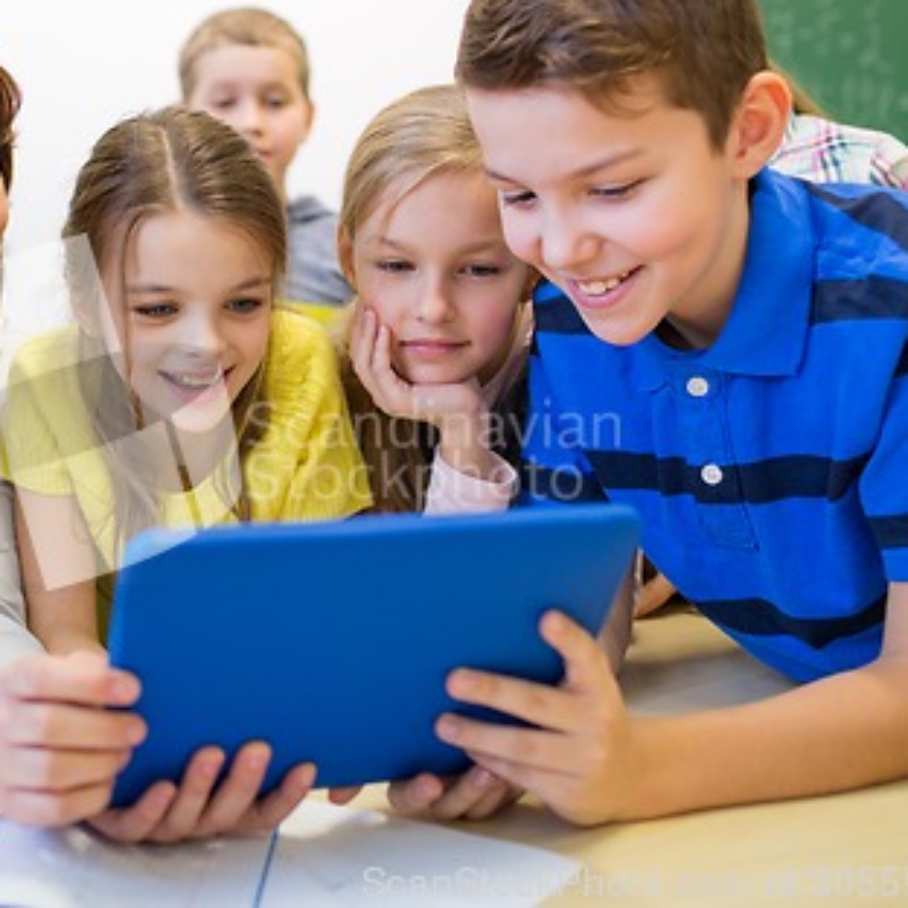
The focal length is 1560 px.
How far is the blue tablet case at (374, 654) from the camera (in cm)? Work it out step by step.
Edge pixels: (110, 644), (612, 610)
Actual size ≈ 23.1 cm
Apparent size = √((612 - 110)² + (644 - 610)²) = 503 px
Distance = focal length × actual size / apparent size = 1560 × 23.1 / 503 = 71.6 cm
